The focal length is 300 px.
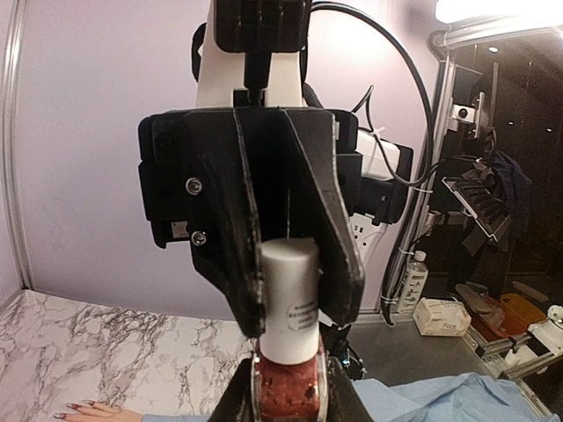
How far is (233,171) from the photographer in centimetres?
7.8

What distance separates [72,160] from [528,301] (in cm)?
209.7

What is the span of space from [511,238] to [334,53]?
4.733 ft

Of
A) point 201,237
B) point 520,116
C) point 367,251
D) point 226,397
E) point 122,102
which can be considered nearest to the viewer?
point 226,397

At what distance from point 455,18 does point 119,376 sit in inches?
36.93

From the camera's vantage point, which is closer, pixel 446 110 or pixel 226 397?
pixel 226 397

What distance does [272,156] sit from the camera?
0.102 metres

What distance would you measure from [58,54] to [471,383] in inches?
44.81

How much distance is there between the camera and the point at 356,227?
1.537 feet

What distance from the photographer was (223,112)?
95mm

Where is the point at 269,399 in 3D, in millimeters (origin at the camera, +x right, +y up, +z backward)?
(-5, -48, -67)

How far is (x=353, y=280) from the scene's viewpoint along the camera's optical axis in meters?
0.063

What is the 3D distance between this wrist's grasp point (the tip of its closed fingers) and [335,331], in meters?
0.405

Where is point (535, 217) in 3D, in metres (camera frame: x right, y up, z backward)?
(2.900, -0.013, -2.637)

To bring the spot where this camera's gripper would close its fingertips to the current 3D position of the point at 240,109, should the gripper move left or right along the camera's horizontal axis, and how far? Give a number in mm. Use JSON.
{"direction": "left", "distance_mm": 18}

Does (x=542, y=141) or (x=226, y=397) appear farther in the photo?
(x=542, y=141)

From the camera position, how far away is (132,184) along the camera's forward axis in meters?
0.582

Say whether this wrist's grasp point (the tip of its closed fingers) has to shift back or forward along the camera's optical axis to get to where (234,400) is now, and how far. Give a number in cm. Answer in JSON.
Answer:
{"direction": "back", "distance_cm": 2.9}

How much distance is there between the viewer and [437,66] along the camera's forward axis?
1.916ft

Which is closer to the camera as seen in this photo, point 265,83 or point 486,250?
point 265,83

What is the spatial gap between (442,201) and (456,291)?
850mm

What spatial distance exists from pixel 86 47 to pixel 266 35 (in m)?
0.634

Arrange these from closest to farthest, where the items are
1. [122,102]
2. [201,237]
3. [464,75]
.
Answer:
[201,237] < [122,102] < [464,75]

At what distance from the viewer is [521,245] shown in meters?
2.679

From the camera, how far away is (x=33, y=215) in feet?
1.831

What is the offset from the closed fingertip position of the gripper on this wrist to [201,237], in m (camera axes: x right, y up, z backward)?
(-0.034, 0.045, -0.017)

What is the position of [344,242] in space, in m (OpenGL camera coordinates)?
(0.013, -0.006, -0.067)
